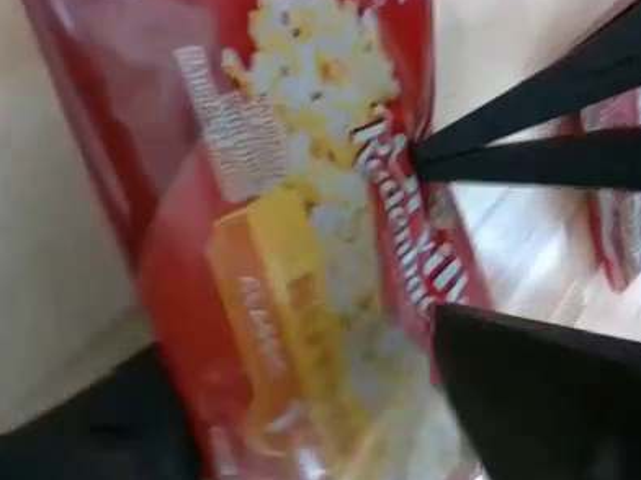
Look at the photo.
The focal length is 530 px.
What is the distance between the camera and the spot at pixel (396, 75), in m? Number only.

0.133

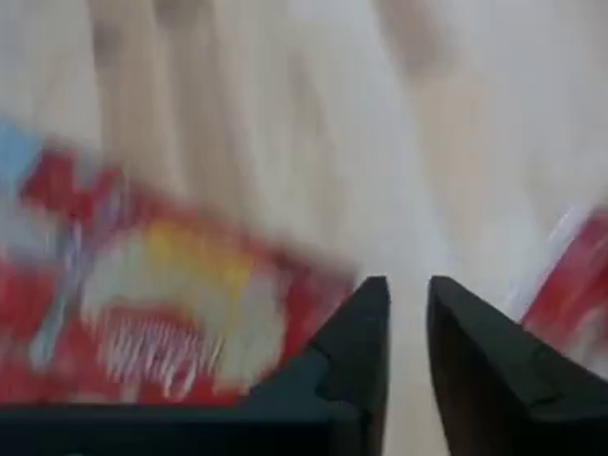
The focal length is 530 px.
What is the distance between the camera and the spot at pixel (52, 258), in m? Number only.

0.304

